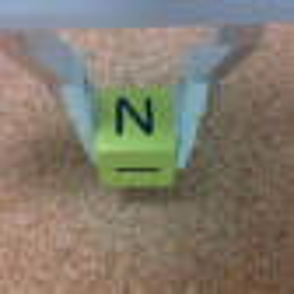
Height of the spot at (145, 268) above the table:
0 millimetres
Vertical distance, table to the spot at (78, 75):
82 millimetres
